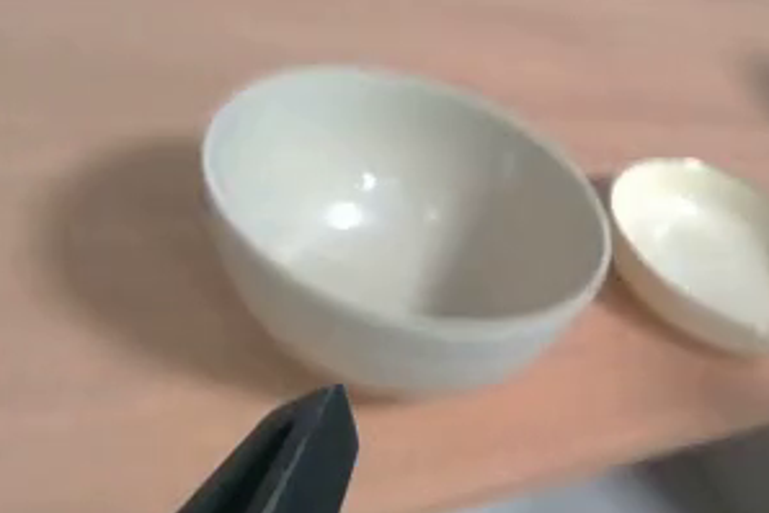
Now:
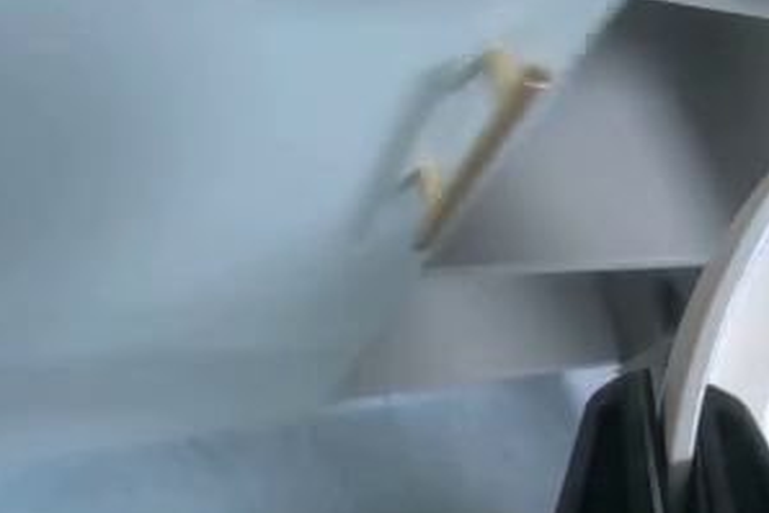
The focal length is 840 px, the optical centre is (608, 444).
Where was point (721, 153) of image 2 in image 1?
[668, 477]
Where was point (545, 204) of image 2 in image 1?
out of view
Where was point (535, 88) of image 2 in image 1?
out of view
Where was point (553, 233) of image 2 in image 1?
out of view
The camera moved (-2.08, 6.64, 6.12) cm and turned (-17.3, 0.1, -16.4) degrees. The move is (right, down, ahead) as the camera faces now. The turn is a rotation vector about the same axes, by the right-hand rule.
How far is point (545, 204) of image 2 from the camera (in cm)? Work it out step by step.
In image 1: out of view, so can't triangulate
Estimated depth: about 66.7 cm
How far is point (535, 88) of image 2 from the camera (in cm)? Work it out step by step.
In image 1: out of view, so can't triangulate
Estimated depth: about 32.6 cm
